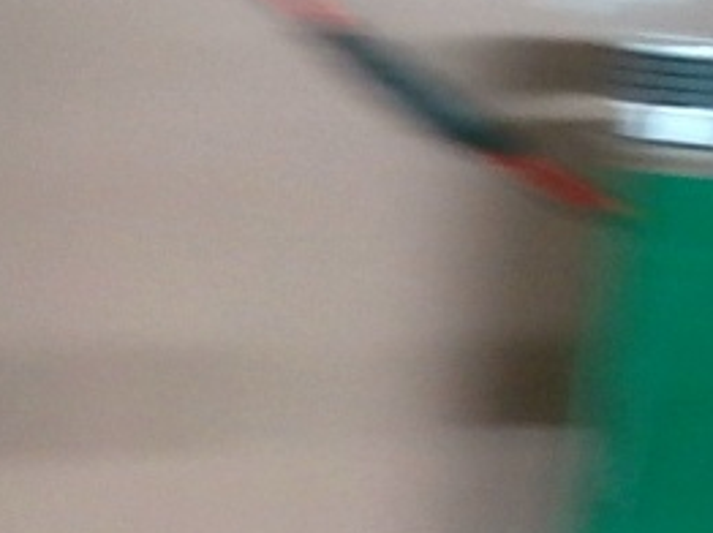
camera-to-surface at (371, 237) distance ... 301mm
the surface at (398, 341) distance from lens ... 314mm
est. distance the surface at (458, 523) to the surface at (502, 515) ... 14mm
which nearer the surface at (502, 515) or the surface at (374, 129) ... the surface at (374, 129)
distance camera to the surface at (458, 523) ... 340mm
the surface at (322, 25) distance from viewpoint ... 278mm
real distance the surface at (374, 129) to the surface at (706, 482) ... 124mm
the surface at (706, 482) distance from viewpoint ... 265mm
